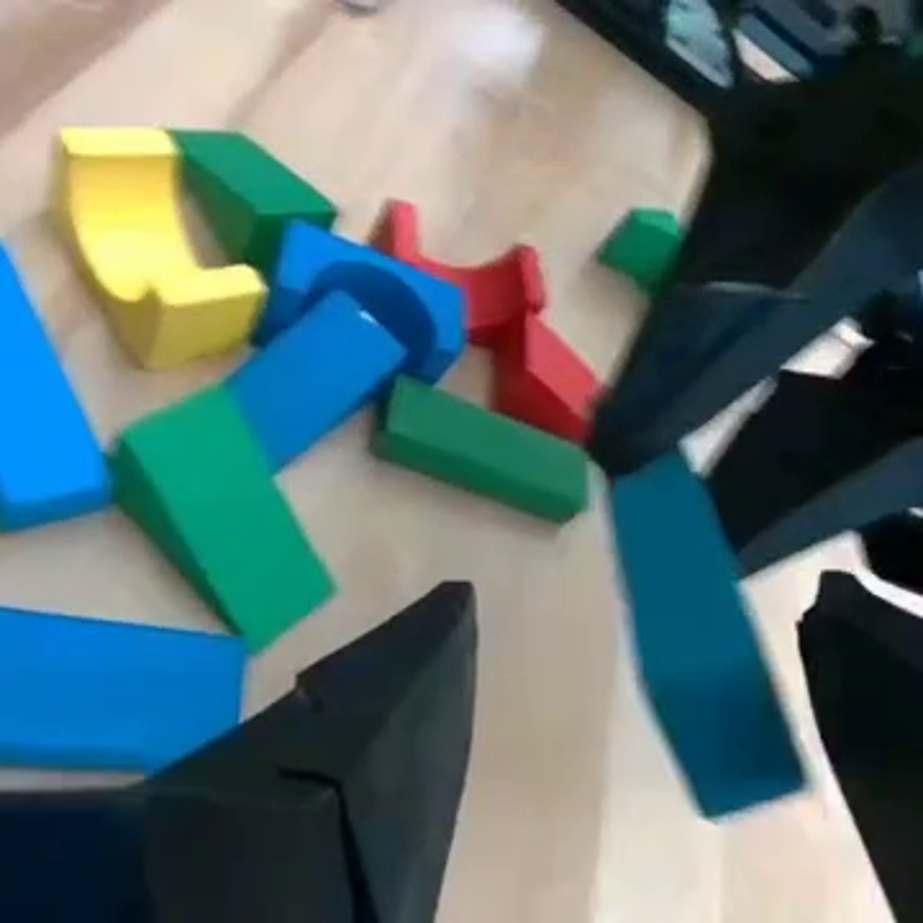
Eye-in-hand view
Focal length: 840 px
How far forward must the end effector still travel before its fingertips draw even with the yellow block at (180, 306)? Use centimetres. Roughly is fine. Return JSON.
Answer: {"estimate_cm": 12}
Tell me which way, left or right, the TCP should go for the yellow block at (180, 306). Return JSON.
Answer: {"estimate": "left"}
